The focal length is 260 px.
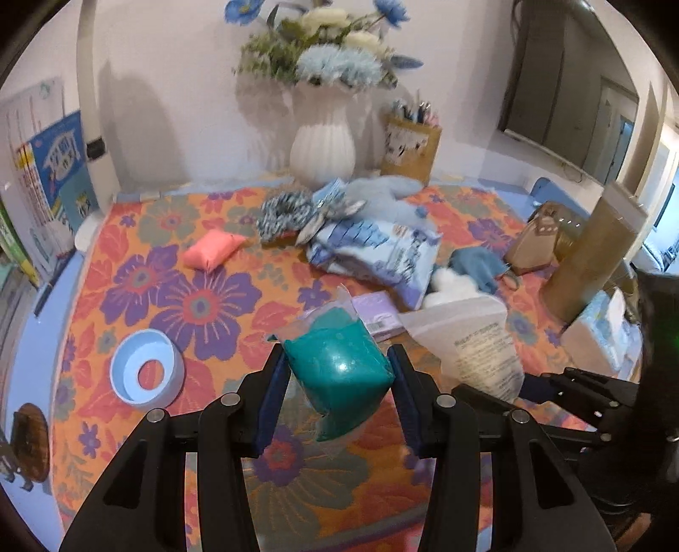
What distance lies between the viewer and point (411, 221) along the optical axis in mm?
298

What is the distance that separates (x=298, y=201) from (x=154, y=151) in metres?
0.311

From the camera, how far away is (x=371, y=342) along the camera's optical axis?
113 mm

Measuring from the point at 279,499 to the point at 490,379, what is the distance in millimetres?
155

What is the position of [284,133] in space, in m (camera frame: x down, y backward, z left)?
(-0.255, -0.386, 0.088)

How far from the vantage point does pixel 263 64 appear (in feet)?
0.798

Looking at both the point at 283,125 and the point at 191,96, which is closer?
the point at 191,96

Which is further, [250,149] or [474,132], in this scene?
[474,132]

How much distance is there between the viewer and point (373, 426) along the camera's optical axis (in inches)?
6.62

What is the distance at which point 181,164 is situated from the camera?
0.362m

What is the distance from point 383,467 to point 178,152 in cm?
50.3

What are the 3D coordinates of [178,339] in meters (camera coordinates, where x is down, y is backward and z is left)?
(0.048, -0.194, 0.137)

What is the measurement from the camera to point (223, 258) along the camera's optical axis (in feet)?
0.817

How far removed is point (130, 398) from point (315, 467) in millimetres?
153

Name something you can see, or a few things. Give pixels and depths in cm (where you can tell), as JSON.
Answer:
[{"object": "tape roll", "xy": [147, 367], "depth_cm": 16.9}, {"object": "cardboard box", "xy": [594, 251]}, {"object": "floral tablecloth", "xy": [178, 297], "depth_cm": 22.2}, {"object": "pink soft pack", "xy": [212, 251], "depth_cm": 23.9}, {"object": "blue plush", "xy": [382, 195], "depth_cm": 29.1}, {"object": "pen holder", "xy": [410, 149], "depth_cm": 38.3}]

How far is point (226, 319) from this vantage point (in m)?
0.216

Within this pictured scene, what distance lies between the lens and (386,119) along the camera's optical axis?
403mm

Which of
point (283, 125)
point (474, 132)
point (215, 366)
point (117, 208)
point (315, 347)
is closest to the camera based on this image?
point (315, 347)
